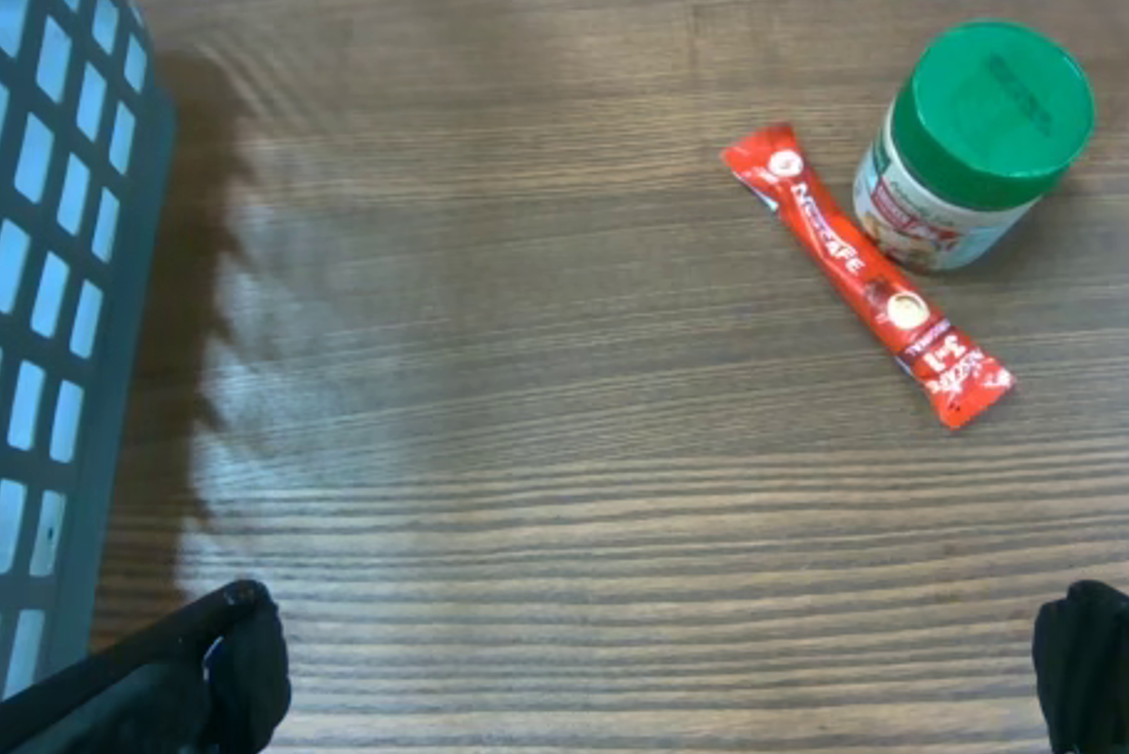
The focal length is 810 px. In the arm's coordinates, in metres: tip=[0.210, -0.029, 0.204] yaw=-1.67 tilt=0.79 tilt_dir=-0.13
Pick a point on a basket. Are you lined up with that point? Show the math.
Basket: pixel (21, 100)
Going straight down, the gripper lands at: (649, 619)
Offset right in the picture: about -0.193 m
Offset up in the picture: about 0.146 m
Picture right, in the arm's axes = (cos(yaw), sin(yaw)) = (cos(-1.67), sin(-1.67)) = (-0.099, -0.995)
Picture up, in the arm's axes = (-sin(yaw), cos(yaw)) = (0.995, -0.099)
Move = offset right * picture right + offset up * picture up = -0.193 * (-0.099, -0.995) + 0.146 * (0.995, -0.099) = (0.164, 0.178) m
Goal = tip + move = (0.210, -0.029) + (0.164, 0.178) = (0.374, 0.149) m
Distance to move = sqrt(0.164^2 + 0.178^2) = 0.242 m
Lined up (within 0.02 m)? 0.242 >= 0.02, so no
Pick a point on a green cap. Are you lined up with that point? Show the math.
Green cap: pixel (995, 110)
Going straight down, the gripper lands at: (649, 619)
Offset right in the picture: about 0.117 m
Offset up in the picture: about 0.170 m
Picture right, in the arm's axes = (cos(yaw), sin(yaw)) = (cos(-1.67), sin(-1.67)) = (-0.099, -0.995)
Picture up, in the arm's axes = (-sin(yaw), cos(yaw)) = (0.995, -0.099)
Move = offset right * picture right + offset up * picture up = 0.117 * (-0.099, -0.995) + 0.170 * (0.995, -0.099) = (0.158, -0.133) m
Goal = tip + move = (0.210, -0.029) + (0.158, -0.133) = (0.368, -0.162) m
Distance to move = sqrt(0.158^2 + (-0.133)^2) = 0.207 m
Lined up (within 0.02 m)? 0.207 >= 0.02, so no
